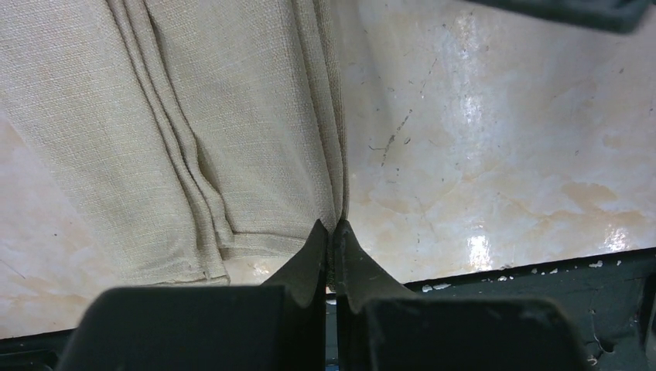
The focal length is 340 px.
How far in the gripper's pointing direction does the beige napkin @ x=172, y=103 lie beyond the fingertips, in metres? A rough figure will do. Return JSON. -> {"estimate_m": 0.05}
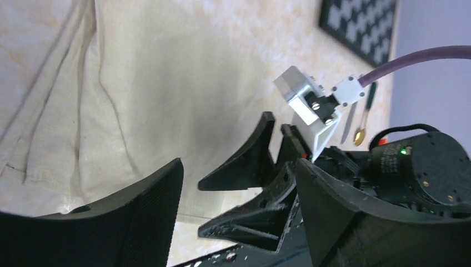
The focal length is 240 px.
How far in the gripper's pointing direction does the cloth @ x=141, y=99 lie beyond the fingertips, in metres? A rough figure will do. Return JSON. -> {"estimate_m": 0.13}
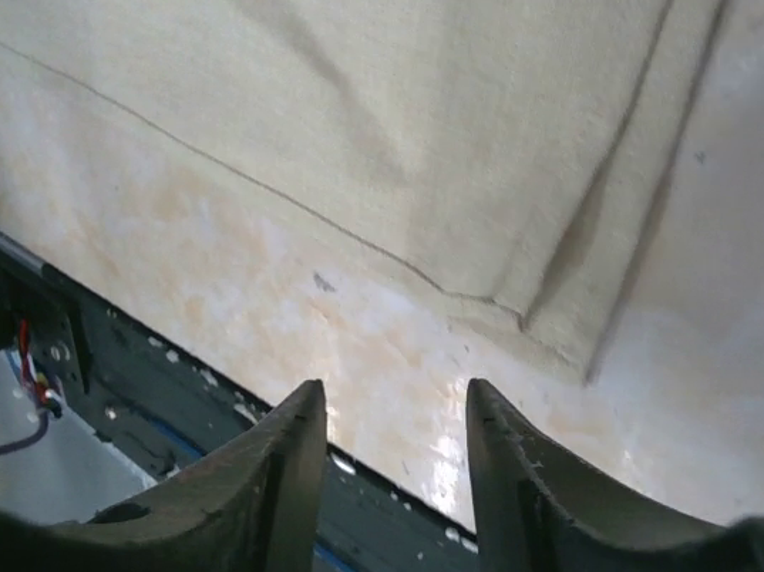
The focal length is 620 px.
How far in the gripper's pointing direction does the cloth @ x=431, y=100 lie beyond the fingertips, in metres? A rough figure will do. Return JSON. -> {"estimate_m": 0.08}
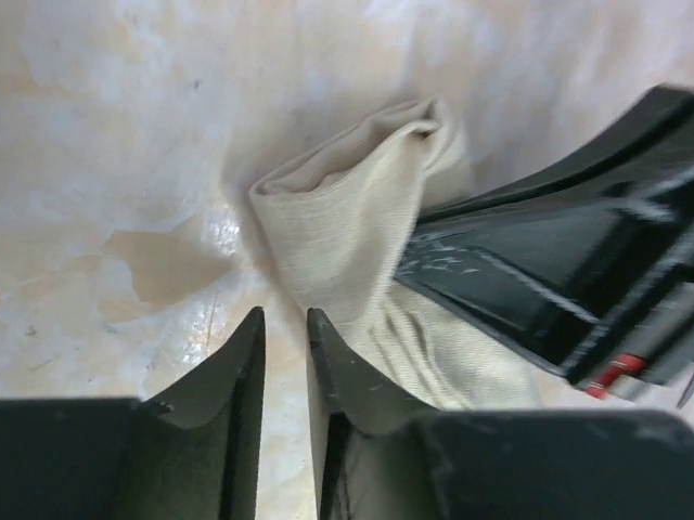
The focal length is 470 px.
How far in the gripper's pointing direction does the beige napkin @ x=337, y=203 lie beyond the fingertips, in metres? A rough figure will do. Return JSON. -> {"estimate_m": 0.03}
